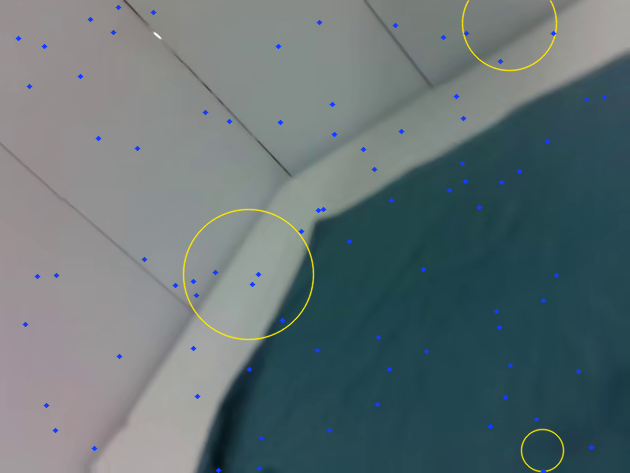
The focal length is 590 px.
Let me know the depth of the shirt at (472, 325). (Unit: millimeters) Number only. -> 448
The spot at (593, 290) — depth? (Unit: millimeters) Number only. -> 386
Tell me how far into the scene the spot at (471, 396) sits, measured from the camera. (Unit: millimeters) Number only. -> 395
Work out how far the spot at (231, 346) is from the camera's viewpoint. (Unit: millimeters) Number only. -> 794
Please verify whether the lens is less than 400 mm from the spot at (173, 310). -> No.
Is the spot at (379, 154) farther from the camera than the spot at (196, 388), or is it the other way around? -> spot at (379, 154)
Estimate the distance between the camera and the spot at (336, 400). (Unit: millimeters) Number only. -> 511
